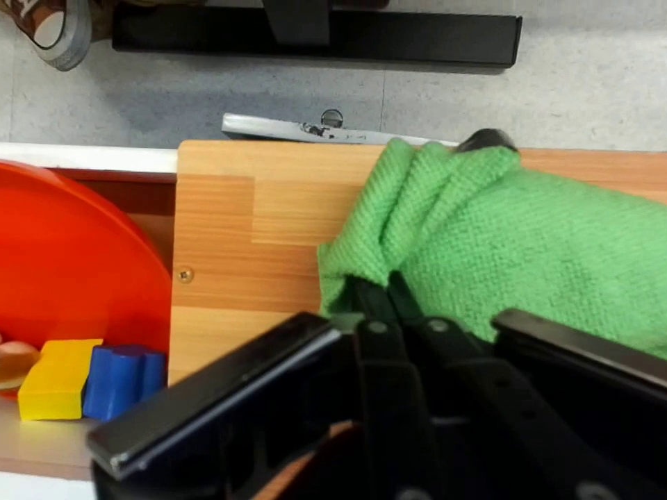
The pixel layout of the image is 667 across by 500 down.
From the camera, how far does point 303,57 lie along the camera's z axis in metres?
0.78

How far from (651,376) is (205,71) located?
0.82m

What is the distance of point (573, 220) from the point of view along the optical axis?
0.18 meters

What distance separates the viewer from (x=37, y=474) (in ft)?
0.78

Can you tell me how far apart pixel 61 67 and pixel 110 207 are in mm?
491

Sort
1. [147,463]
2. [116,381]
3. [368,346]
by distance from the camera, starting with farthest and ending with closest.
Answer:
[116,381]
[368,346]
[147,463]

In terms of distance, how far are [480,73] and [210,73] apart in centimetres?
41.8

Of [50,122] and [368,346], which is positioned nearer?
[368,346]

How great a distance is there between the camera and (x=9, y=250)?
0.944 ft

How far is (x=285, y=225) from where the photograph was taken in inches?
8.97

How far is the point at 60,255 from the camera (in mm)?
289

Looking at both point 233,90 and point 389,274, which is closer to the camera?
point 389,274

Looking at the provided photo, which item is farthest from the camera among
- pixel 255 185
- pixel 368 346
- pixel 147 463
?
pixel 255 185

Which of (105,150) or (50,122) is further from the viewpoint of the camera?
(50,122)

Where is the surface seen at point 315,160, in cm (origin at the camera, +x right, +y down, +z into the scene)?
(-0.8, -4.0, 22.7)

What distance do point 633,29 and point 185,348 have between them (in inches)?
32.06

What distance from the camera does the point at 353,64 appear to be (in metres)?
0.79

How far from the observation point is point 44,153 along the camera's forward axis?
25.2 cm

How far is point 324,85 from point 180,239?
624 mm

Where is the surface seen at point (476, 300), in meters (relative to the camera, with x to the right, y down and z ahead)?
(0.047, 0.017, 0.172)

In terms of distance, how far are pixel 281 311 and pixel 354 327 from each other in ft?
0.32

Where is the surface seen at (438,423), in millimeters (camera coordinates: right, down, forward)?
(20, 33, 100)

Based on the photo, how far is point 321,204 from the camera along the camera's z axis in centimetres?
22.7
